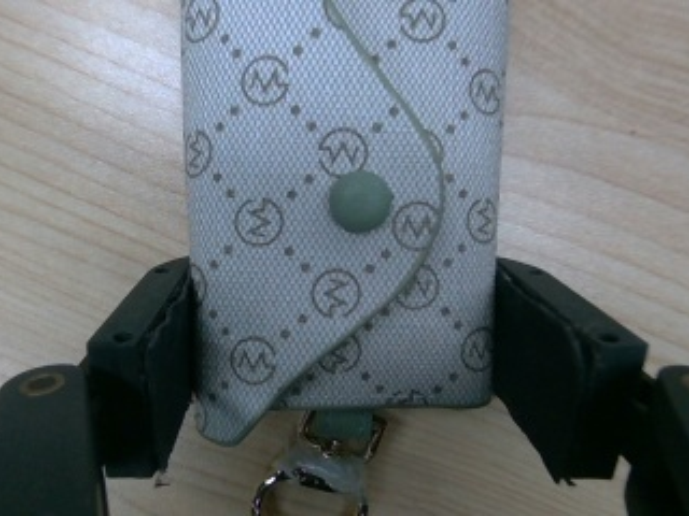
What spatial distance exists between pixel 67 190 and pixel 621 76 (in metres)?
0.13

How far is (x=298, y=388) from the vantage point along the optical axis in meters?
0.08

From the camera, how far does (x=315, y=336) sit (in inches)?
3.05

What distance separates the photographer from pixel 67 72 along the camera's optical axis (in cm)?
10.3

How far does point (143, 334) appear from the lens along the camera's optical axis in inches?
2.54

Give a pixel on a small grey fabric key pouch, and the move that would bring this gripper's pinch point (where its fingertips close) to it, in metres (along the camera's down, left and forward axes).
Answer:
[343,194], offset (-0.016, -0.001, -0.040)

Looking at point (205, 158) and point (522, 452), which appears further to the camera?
point (522, 452)

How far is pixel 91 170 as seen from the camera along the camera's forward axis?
0.10 metres

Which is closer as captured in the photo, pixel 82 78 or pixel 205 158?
pixel 205 158

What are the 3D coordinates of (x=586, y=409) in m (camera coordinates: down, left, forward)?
(0.022, -0.034, 0.069)

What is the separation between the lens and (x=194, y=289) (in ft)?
0.27

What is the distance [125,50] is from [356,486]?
0.11 m

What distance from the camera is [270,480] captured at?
4.26 inches

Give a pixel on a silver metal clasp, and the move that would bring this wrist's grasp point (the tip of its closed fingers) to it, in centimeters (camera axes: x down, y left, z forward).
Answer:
[321,476], offset (3.8, 0.3, -1.7)

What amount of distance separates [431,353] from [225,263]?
1.51 inches

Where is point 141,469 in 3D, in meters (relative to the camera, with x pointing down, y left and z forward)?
(0.032, 0.030, 0.067)

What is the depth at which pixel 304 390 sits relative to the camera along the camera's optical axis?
0.265 feet

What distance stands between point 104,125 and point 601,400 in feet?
0.36

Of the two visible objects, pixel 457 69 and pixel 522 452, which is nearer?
pixel 457 69
